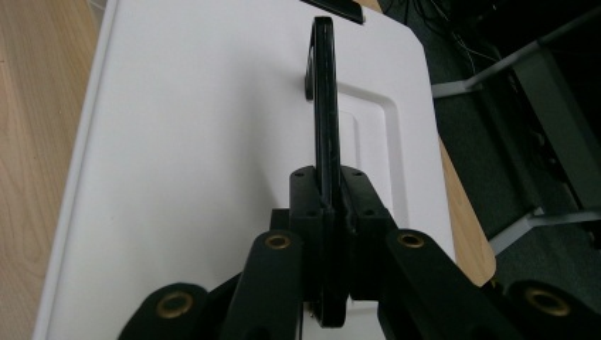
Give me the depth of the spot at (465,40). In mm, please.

1658 millimetres

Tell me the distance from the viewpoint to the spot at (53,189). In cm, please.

24.6 centimetres

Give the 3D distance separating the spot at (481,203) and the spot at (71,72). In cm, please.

155.4 centimetres

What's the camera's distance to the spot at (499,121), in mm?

1647 millimetres

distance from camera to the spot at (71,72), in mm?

273 millimetres

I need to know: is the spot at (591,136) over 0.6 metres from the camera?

Yes

